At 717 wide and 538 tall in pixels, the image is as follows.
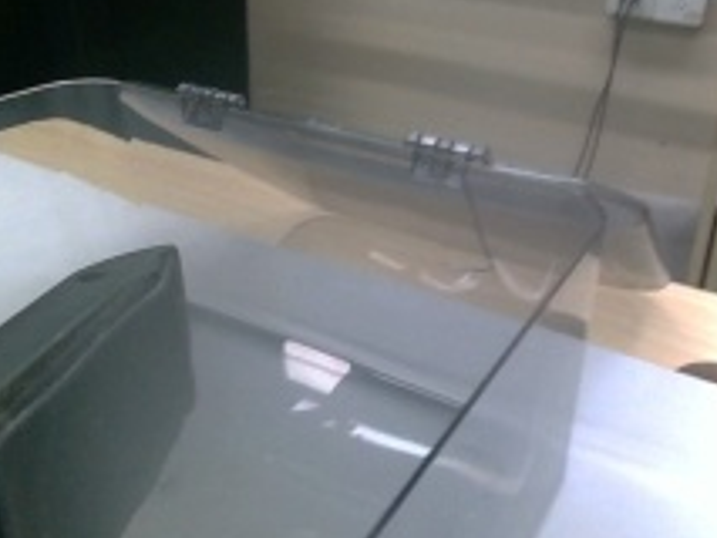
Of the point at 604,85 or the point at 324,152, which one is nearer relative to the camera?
the point at 324,152

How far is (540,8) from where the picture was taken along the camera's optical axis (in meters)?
1.317

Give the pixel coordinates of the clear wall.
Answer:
(321, 324)

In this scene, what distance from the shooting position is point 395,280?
28.2 cm

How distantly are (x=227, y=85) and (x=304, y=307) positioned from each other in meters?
1.121

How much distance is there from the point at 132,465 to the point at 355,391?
0.209 meters

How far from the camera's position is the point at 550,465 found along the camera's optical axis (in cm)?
21.5

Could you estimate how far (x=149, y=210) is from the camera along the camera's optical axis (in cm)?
34.2

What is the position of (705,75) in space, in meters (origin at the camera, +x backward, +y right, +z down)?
(-1.213, 0.619, -0.346)

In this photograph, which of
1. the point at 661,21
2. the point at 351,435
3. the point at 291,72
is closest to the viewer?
the point at 351,435

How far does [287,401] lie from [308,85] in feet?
4.903

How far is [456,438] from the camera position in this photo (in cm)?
13.1

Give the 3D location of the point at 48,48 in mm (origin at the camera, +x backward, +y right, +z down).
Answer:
(-1479, -583, -425)

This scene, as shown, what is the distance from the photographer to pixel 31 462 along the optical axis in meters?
0.067

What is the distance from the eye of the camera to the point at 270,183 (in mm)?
294

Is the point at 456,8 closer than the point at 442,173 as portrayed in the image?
No

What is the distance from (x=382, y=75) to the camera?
1580 mm

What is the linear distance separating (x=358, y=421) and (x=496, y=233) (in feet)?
0.289
